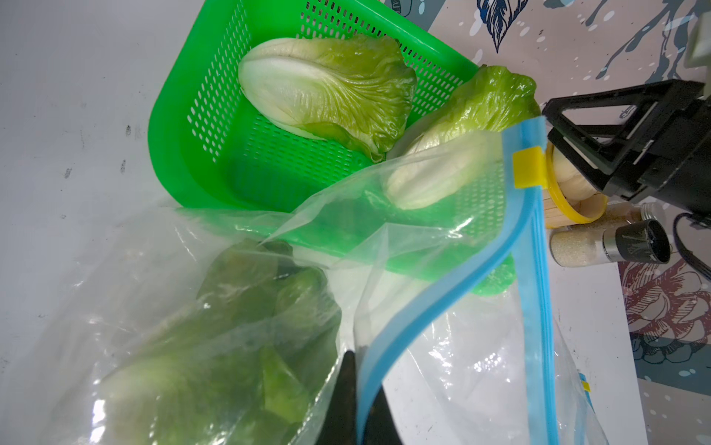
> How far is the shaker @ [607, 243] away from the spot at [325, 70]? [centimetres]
48.3 centimeters or so.
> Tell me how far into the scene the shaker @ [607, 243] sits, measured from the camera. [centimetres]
I'd estimate 39.1 centimeters.
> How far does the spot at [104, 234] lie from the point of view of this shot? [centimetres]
22.8 centimeters from the camera.
